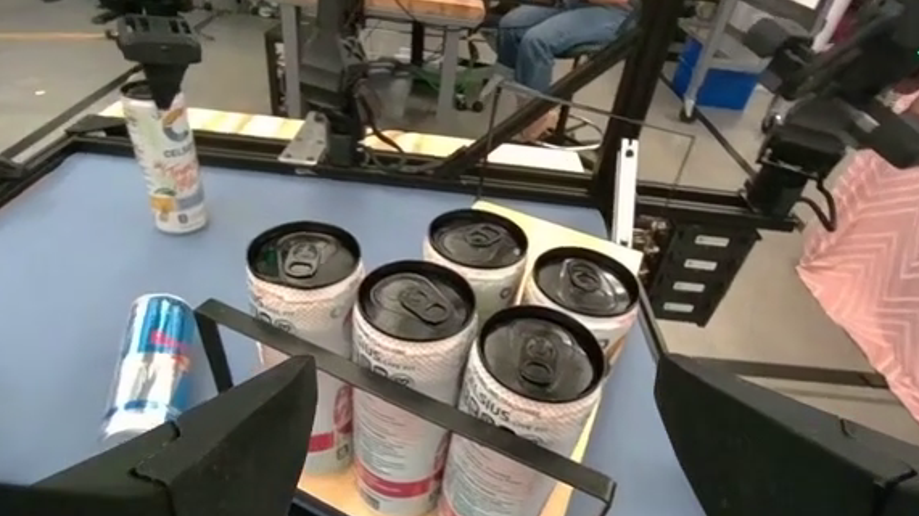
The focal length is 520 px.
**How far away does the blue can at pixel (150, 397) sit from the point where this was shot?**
13.9 inches.

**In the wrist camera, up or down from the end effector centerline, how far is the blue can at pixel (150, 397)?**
Down: 5.4 inches.

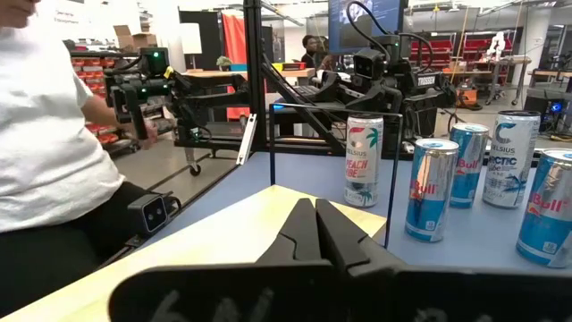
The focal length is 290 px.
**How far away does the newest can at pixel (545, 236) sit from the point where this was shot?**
13.5 inches.

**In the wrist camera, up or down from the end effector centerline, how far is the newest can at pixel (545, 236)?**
Down: 5.8 inches.

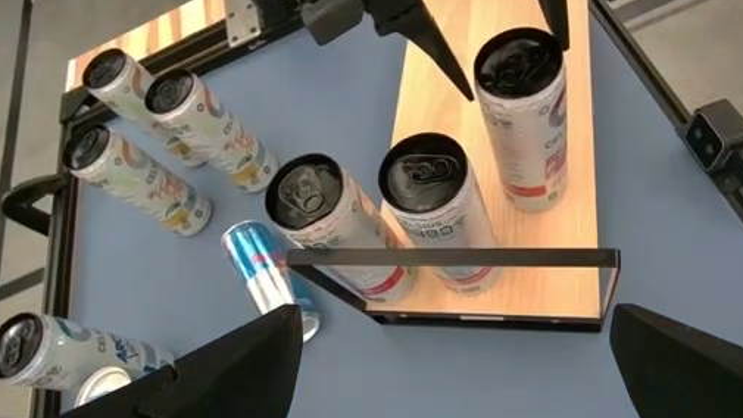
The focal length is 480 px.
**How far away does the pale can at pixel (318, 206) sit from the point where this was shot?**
11.4 inches.

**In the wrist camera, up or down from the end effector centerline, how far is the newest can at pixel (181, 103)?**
Up: 1.1 inches.

